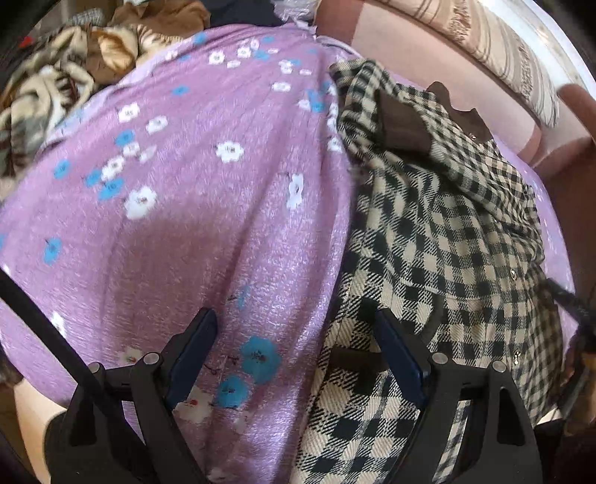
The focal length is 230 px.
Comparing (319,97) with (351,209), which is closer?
(351,209)

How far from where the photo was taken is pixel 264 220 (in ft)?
0.497

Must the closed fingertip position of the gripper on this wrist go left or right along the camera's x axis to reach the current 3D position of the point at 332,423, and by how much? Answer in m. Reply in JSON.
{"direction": "right", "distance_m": 0.020}

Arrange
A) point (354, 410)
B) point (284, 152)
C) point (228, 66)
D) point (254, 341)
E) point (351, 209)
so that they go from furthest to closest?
point (228, 66)
point (284, 152)
point (351, 209)
point (254, 341)
point (354, 410)

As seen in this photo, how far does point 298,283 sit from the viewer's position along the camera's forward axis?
0.141 meters

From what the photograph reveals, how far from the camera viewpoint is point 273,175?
166 millimetres

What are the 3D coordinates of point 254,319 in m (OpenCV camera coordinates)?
(-0.025, 0.042, 0.128)

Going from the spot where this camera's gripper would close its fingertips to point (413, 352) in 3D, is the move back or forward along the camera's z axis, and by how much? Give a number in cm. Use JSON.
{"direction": "back", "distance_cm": 5.6}

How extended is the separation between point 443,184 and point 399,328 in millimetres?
185

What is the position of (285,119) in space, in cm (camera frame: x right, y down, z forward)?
(-1.1, -12.8, 20.0)

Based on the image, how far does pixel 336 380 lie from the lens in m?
0.107

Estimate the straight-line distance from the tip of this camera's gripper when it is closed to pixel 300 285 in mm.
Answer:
16

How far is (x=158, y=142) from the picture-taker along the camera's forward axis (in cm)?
15.8

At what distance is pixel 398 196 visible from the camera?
15.8cm

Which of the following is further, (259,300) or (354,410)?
(259,300)

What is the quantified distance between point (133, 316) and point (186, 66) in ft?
1.014

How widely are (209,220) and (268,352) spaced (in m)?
0.092

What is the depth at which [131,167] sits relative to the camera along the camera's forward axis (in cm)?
14.3

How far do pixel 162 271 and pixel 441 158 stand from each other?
241mm

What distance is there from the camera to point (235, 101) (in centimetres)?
19.9

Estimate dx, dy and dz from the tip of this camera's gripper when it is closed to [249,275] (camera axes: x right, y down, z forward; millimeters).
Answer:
(-29, -19, 6)

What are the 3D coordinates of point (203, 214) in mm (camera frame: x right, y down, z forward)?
(-63, -23, 144)

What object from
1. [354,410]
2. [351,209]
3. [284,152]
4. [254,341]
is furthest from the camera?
[284,152]

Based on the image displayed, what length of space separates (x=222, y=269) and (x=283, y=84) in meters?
0.241

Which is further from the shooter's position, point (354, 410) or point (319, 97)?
point (319, 97)

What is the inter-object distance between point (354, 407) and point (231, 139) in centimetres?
21.4

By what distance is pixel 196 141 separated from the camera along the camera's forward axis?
0.548 ft
